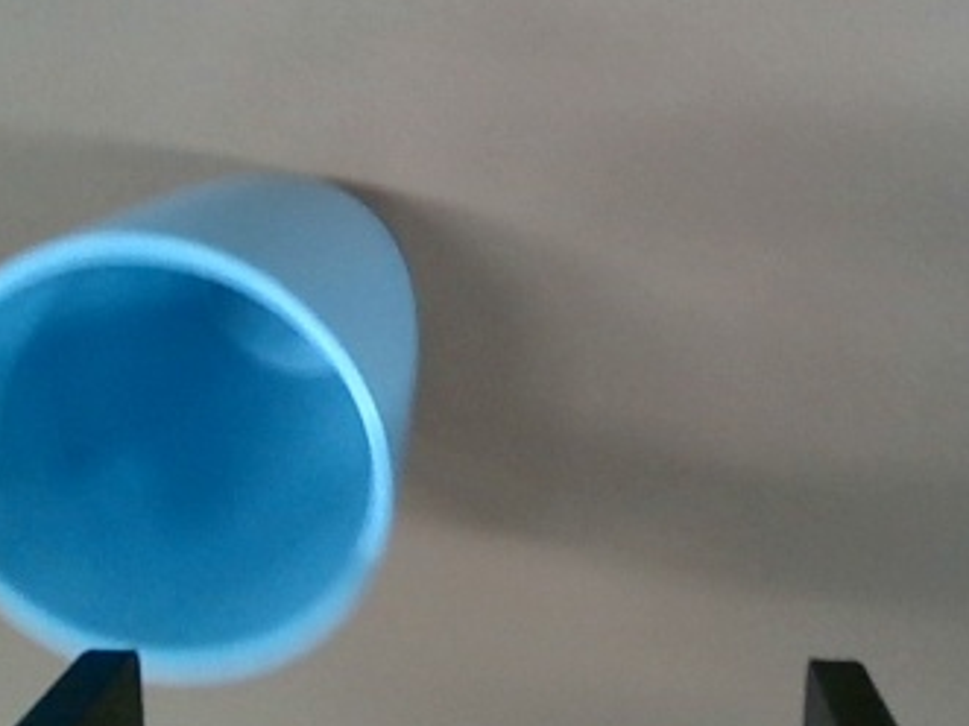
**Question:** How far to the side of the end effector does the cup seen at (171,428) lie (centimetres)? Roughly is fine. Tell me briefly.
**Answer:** Just about 8 cm left.

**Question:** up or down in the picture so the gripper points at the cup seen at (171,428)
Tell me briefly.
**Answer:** That's a move up.

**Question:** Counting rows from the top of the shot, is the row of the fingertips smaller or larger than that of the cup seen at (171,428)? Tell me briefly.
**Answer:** The row number is larger for the fingertips.

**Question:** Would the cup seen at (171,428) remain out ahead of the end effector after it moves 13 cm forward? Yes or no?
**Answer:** no

